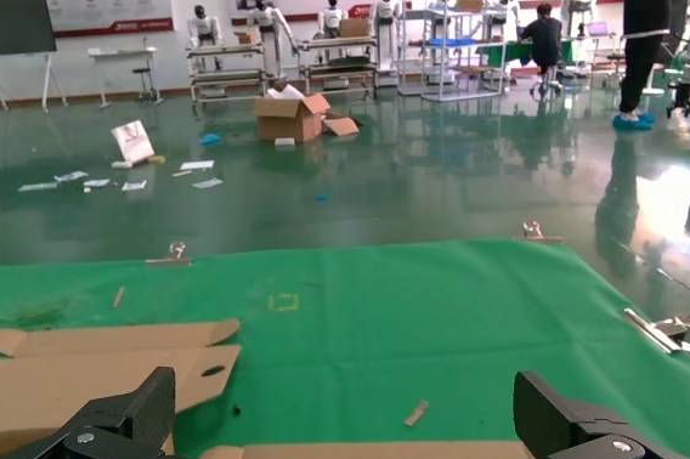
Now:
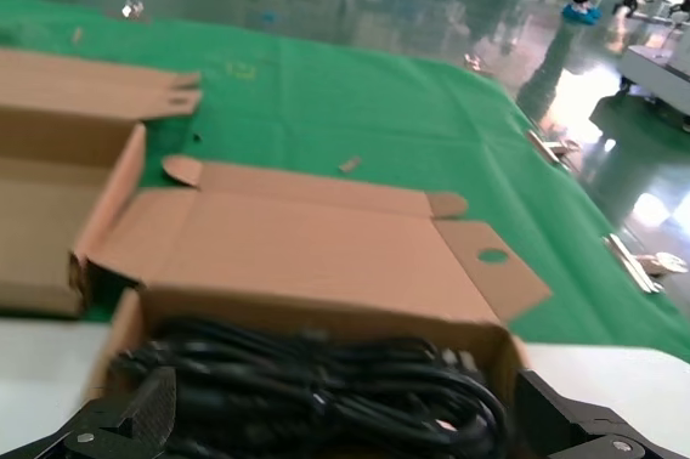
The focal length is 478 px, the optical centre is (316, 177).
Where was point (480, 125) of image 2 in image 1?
[564, 315]
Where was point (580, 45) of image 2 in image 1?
[644, 149]
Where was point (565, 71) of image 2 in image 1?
[639, 178]
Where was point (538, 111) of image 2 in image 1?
[626, 231]
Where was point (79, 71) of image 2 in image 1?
[117, 342]
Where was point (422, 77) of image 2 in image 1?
[480, 263]
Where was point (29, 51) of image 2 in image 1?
[71, 328]
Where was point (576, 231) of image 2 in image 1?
out of view
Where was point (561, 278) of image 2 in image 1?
out of view
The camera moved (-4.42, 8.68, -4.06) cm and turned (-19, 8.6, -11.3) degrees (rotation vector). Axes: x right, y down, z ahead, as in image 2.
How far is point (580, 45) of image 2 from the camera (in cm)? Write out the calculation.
In image 1: (644, 149)
Lens distortion: small
With the camera's turn undone = (644, 149) rotated by (19, -8.6, 11.3) degrees = (576, 50)
Disparity in y = 50 - 45 = 5 px, too small to triangulate
Estimated depth: about 416.9 cm
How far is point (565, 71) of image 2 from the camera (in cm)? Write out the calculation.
In image 1: (639, 178)
Lens distortion: small
With the camera's turn undone = (639, 178) rotated by (19, -8.6, 11.3) degrees = (561, 76)
Disparity in y = 76 - 71 = 5 px, too small to triangulate
Estimated depth: about 359.2 cm
